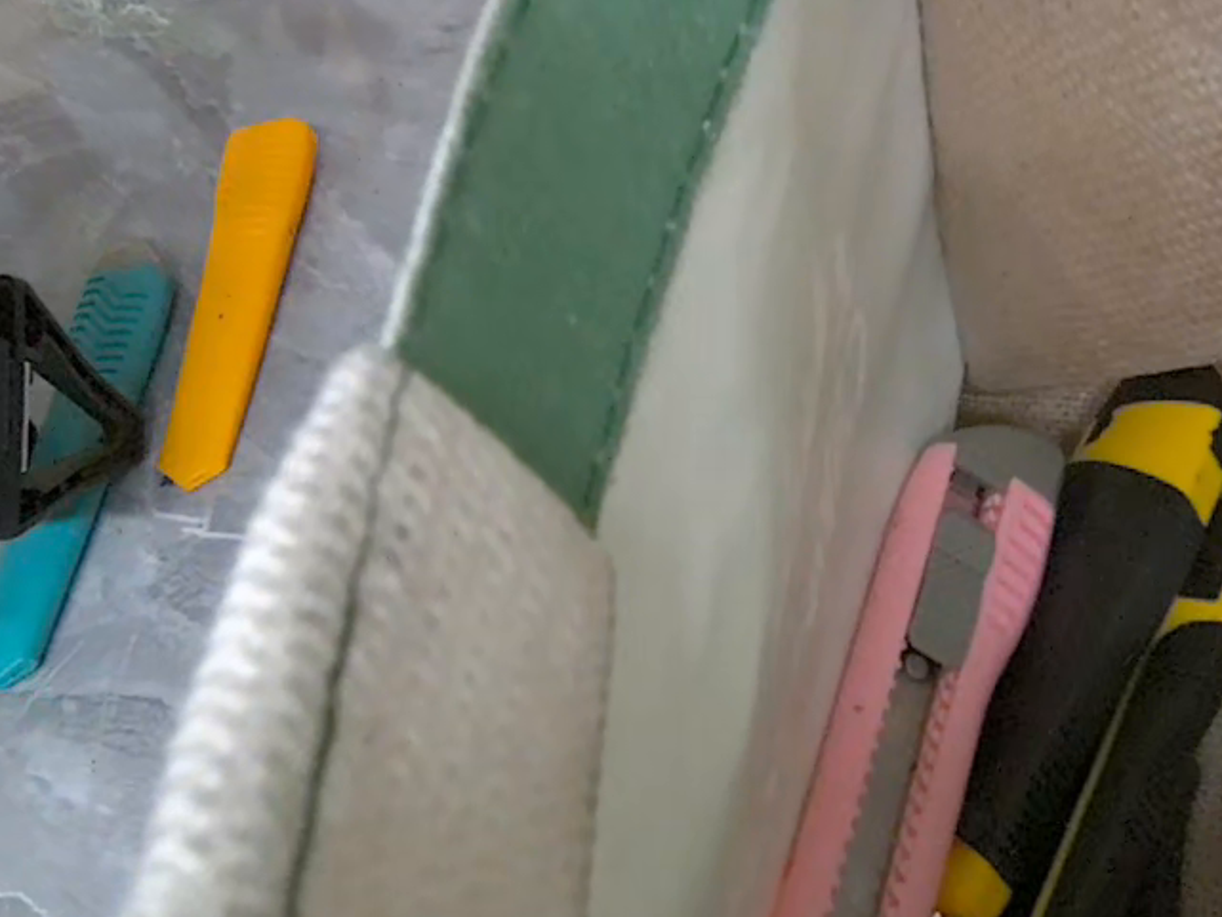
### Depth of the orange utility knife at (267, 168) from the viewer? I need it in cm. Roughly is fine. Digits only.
45

